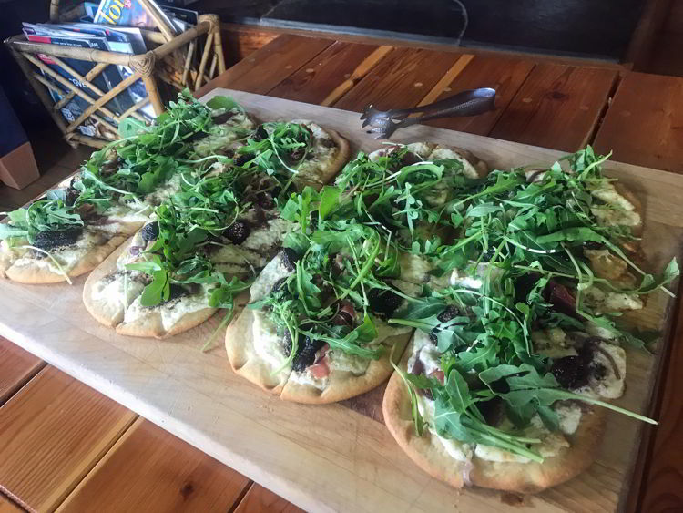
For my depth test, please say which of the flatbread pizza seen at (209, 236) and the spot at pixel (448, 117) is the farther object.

The spot at pixel (448, 117).

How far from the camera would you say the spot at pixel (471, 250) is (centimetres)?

Roughly 59 centimeters.

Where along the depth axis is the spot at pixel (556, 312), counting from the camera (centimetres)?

Roughly 56 centimeters.

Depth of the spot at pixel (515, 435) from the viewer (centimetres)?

Roughly 51 centimeters.

